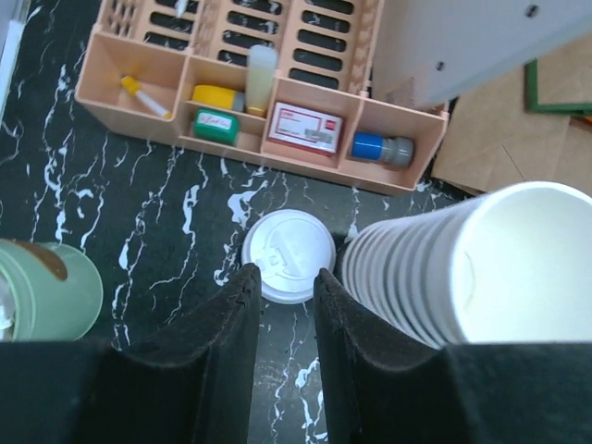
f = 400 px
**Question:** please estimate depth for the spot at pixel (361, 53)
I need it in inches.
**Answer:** 16.7

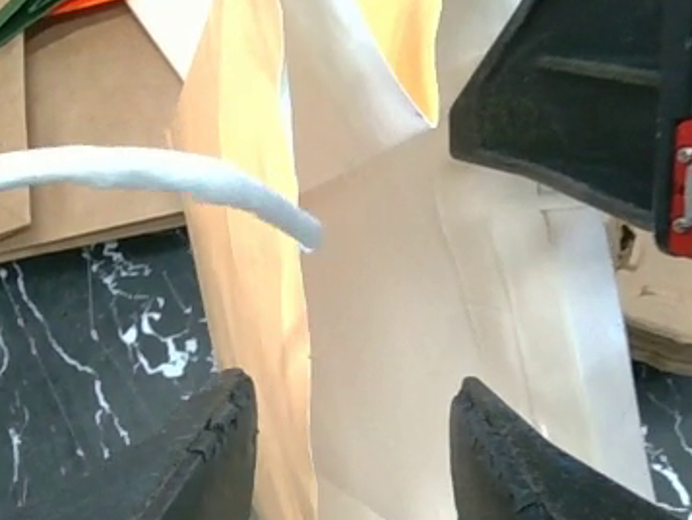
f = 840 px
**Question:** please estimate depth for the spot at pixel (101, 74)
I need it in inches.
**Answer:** 18.6

